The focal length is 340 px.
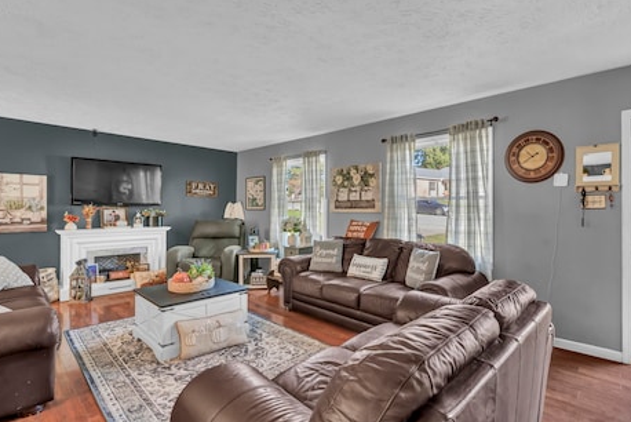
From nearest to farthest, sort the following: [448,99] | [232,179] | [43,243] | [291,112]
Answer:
[448,99]
[291,112]
[43,243]
[232,179]

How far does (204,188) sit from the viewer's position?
260 inches

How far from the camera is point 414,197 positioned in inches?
159

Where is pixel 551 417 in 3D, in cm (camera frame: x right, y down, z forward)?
(145, 126, 187)

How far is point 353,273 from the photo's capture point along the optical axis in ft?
12.6

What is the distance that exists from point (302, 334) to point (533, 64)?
3.14 metres

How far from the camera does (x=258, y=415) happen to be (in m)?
1.07

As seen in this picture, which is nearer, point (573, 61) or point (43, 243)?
point (573, 61)

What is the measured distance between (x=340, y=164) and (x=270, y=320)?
239 centimetres

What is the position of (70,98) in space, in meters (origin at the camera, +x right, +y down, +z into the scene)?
(-2.50, -1.16, 3.90)

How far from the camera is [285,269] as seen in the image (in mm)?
4185

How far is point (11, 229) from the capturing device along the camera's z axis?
483 centimetres

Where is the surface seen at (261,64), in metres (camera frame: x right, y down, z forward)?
(-0.42, -1.19, 2.87)

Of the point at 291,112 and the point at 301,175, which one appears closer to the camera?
the point at 291,112

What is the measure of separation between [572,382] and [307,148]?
14.5ft

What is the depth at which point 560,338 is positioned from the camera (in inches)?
112

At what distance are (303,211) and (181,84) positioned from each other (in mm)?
2616

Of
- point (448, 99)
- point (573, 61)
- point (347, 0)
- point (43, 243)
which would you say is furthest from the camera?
point (43, 243)

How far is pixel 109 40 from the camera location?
2.56 metres

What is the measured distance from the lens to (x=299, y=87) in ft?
11.0

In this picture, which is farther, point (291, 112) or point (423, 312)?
point (291, 112)

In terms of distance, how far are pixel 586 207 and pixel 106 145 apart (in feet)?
20.5

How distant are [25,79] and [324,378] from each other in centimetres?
370
